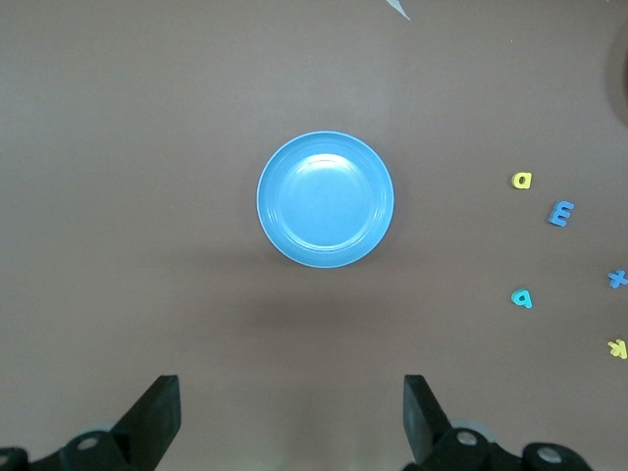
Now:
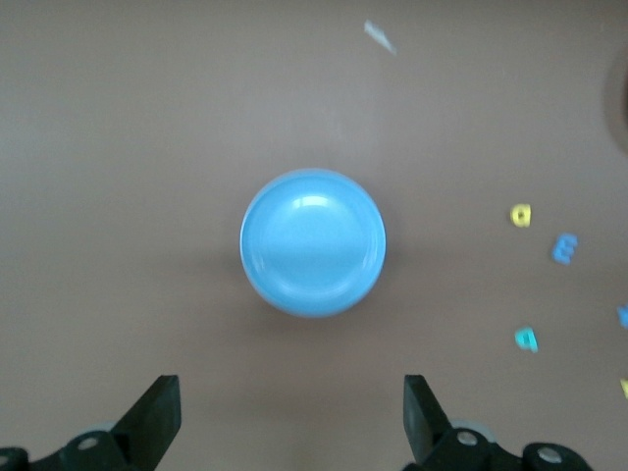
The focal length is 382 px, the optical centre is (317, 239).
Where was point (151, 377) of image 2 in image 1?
[167, 326]
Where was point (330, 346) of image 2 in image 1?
[337, 301]
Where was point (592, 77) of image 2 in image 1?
[596, 49]
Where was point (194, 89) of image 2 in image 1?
[216, 50]
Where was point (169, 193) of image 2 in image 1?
[189, 150]
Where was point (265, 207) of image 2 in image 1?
[280, 165]
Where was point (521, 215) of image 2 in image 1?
[522, 181]
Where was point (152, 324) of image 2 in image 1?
[169, 275]
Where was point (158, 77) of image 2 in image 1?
[181, 36]
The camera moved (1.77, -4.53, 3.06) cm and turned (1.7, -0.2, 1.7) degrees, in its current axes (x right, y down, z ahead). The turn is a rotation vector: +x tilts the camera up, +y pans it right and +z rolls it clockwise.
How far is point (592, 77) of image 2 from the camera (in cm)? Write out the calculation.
In image 1: (596, 49)
Lens distortion: small
With the camera's turn undone = (596, 49) rotated by (-1.7, 0.2, -1.7) degrees = (588, 54)
Parallax in y = 54 - 77 = -23 px
Pixels from centre = 54 - 239 = -185 px
Depth = (focal length × move down - pixels from centre × move ahead) / parallax = (382 × (-4.53) - (-185) × 3.06) / (-23) = (-1730.46 - (-566.1)) / (-23) = -1164.36 / (-23) = 50.6 cm
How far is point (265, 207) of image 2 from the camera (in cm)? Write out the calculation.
In image 1: (280, 165)
Lens distortion: small
With the camera's turn undone = (280, 165) rotated by (-1.7, 0.2, -1.7) degrees = (280, 178)
Parallax in y = 178 - 207 = -29 px
Pixels from centre = 178 - 239 = -61 px
Depth = (focal length × move down - pixels from centre × move ahead) / parallax = (382 × (-4.53) - (-61) × 3.06) / (-29) = (-1730.46 - (-186.66)) / (-29) = -1543.8 / (-29) = 53.2 cm
